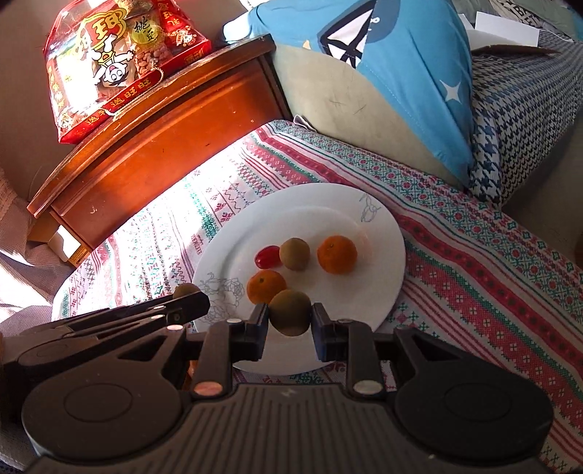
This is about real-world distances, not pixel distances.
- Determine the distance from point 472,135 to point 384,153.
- Somewhere around 10.9 cm.
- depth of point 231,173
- Roughly 39.5 cm.
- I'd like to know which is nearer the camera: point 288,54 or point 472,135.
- Point 472,135 is nearer.
